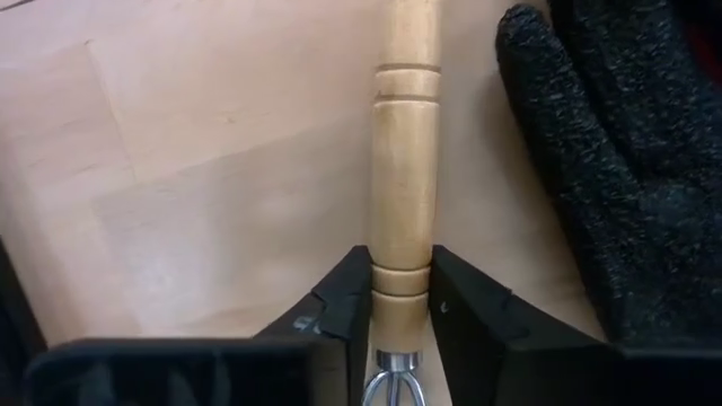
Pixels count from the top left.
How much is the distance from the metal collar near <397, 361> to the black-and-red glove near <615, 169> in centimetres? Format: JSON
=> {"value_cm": 7.2}
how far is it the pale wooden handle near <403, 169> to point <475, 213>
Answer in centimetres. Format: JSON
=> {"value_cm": 3.1}
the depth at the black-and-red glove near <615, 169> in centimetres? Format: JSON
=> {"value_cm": 8.6}
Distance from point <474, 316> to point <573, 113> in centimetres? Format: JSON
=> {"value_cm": 5.4}
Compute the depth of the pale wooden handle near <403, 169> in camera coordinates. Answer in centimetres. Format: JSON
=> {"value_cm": 8.9}
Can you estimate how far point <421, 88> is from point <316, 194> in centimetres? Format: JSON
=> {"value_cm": 4.4}
